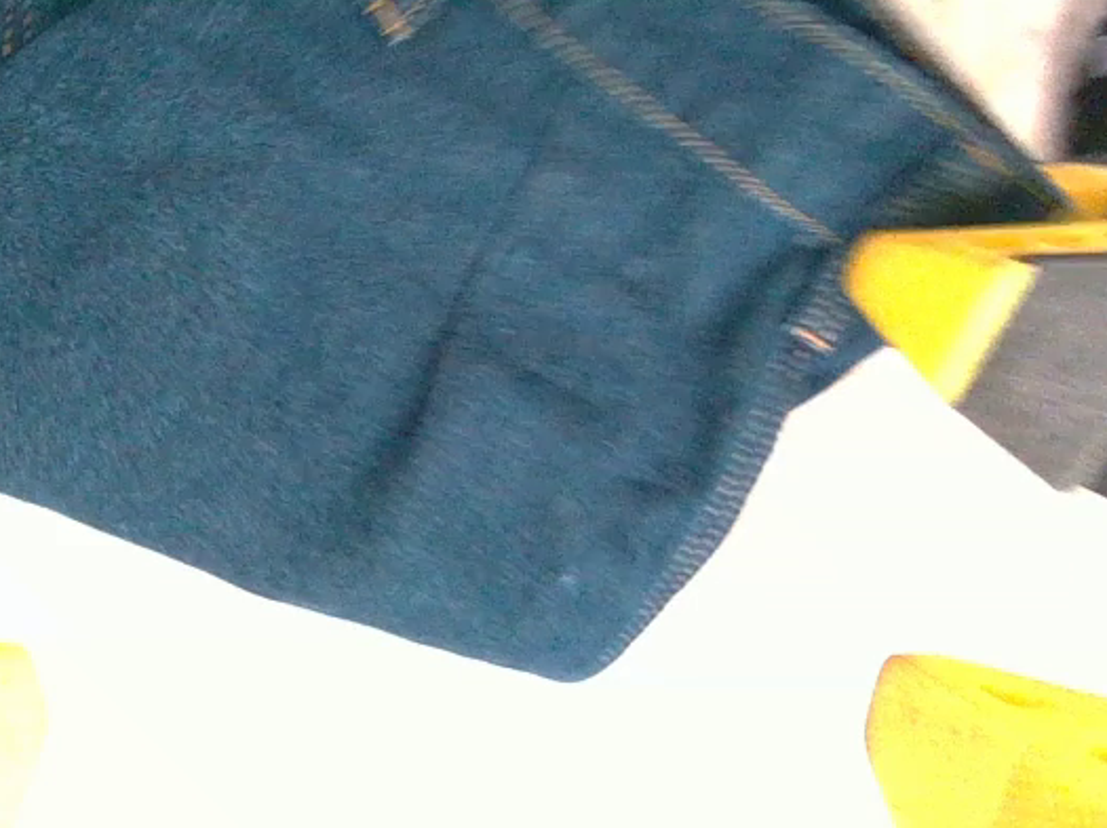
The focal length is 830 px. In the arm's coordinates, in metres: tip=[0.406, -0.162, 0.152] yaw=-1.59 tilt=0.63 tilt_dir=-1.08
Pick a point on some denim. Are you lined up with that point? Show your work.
Denim: pixel (374, 245)
Where the gripper would land if it went straight down: (186, 466)
Gap right in the image ≈ 0.047 m
Gap up in the image ≈ 0.050 m
Image right, in the arm's axes = (cos(yaw), sin(yaw)) = (cos(-1.59), sin(-1.59)) = (-0.019, -1.000)
Image up, in the arm's axes = (-sin(yaw), cos(yaw)) = (1.000, -0.019)
Move = gap right · image right + gap up · image up = 0.047 · (-0.019, -1.000) + 0.050 · (1.000, -0.019) = (0.049, -0.048) m
Goal = tip + move = (0.406, -0.162) + (0.049, -0.048) = (0.455, -0.210) m
Distance to move = √(0.049² + (-0.048)²) = 0.069 m
Lined up (within 0.02 m)? 0.069 ≥ 0.02, so no
